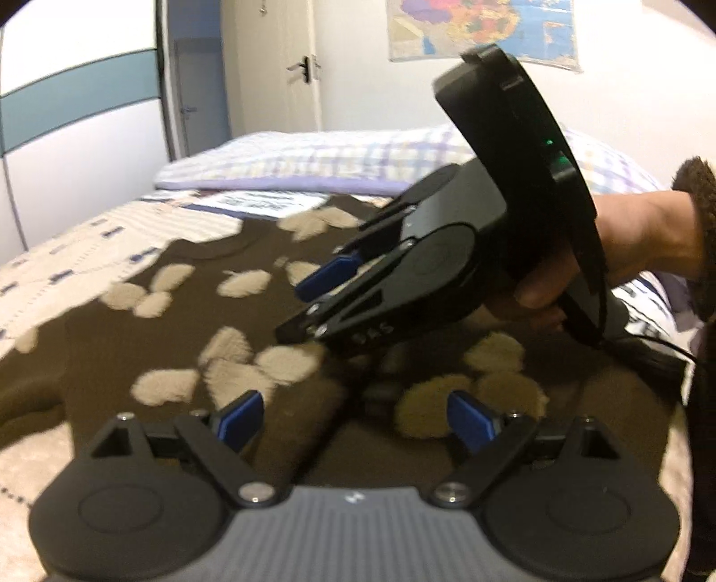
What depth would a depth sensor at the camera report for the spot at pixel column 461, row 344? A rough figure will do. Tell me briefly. 209 mm, roughly.
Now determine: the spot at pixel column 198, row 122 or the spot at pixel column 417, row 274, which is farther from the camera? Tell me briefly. The spot at pixel column 198, row 122.
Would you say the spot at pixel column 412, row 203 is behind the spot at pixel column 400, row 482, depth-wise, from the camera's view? yep
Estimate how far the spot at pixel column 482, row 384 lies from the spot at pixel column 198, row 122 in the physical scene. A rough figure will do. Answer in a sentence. The distance is about 3902 mm.
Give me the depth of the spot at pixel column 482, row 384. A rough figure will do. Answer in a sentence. I'd say 178 mm.
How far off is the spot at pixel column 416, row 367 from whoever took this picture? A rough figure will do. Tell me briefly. Maybe 195 mm.
